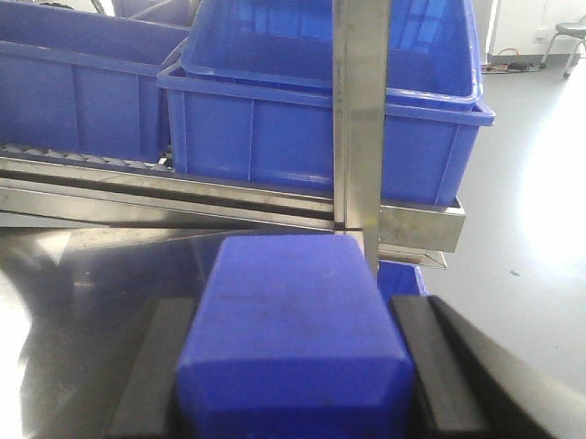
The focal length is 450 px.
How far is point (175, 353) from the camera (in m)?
0.087
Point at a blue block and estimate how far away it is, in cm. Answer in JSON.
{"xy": [294, 354], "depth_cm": 7.9}
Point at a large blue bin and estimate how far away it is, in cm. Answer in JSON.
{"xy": [80, 91], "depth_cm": 70.8}
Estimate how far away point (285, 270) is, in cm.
10.6
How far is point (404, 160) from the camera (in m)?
0.668
